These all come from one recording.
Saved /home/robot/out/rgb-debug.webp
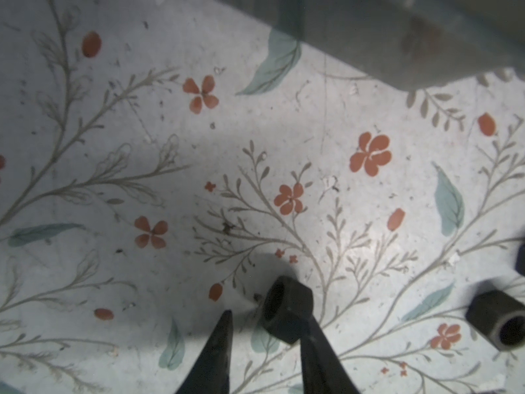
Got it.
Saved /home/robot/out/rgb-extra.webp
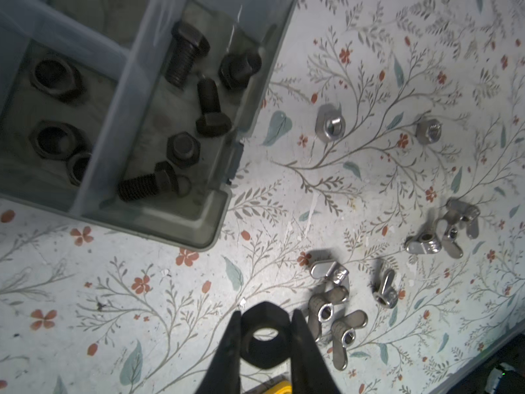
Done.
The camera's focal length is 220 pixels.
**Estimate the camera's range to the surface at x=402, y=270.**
0.255 m.

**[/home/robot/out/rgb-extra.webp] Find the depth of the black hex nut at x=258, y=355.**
0.086 m.

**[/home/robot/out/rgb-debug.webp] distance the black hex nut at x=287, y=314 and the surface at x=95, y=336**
0.088 m.

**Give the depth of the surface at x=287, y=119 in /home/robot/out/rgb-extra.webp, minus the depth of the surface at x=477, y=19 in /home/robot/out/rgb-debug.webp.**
0.156 m.

